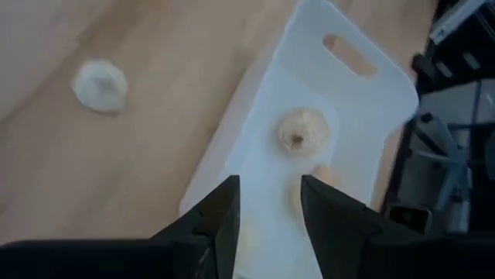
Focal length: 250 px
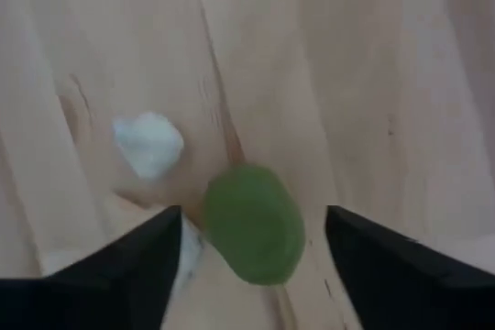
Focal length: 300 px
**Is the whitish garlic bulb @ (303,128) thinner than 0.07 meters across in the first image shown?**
yep

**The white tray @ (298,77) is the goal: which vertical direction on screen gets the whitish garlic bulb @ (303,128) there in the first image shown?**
up

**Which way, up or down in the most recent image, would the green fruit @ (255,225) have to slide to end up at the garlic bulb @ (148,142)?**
up

